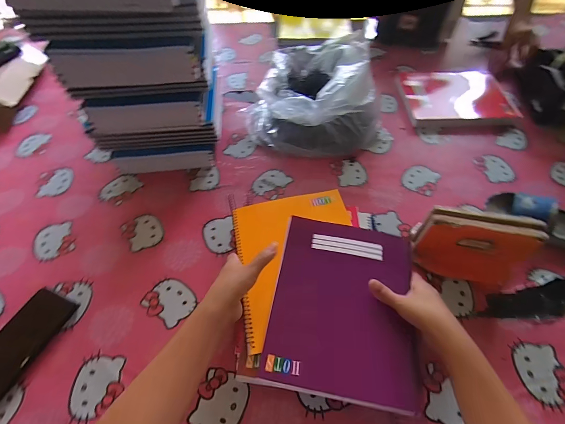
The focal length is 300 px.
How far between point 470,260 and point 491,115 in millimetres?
446

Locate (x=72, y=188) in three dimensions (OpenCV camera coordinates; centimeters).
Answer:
(-45.7, -5.1, 64.5)

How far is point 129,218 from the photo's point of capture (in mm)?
592

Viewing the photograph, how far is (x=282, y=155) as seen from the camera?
68.1 centimetres

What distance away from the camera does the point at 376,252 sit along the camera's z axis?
18.69 inches

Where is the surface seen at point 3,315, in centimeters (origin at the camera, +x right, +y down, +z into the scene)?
(-46.2, 17.2, 49.0)

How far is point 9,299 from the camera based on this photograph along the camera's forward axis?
0.504 metres

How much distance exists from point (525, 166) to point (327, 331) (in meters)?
0.599

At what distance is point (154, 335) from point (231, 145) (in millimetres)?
435

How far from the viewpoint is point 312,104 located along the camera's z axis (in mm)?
567

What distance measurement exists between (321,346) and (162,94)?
50.8 cm

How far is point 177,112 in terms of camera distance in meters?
0.587

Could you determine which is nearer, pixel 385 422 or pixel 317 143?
pixel 385 422

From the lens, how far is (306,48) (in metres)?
0.748

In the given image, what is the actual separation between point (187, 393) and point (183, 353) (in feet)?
0.134

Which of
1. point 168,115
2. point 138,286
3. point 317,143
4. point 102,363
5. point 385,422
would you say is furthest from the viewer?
point 317,143

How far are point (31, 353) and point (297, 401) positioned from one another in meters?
0.409

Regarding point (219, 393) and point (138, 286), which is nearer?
point (219, 393)

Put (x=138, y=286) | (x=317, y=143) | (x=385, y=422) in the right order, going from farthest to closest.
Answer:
1. (x=317, y=143)
2. (x=138, y=286)
3. (x=385, y=422)

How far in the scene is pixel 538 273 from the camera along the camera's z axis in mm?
512

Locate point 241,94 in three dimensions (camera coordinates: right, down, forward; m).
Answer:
(-0.114, -0.328, 0.831)

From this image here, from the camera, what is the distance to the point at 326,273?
1.485 feet

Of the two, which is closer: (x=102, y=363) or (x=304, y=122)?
(x=102, y=363)
